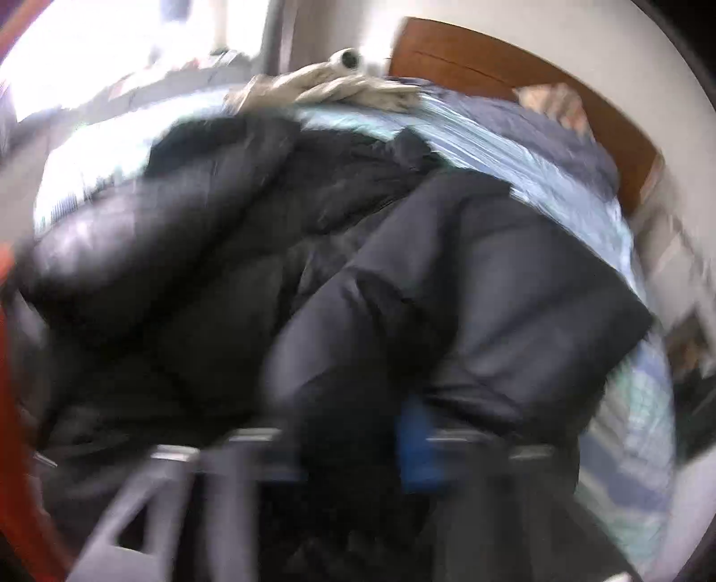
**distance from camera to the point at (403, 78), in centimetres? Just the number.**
131.1

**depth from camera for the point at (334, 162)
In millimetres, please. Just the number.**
279

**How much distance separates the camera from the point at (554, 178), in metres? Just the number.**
0.715

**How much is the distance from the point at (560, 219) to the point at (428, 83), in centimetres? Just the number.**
147.7

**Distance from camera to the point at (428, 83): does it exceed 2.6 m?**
No

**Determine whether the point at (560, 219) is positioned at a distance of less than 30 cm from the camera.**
No

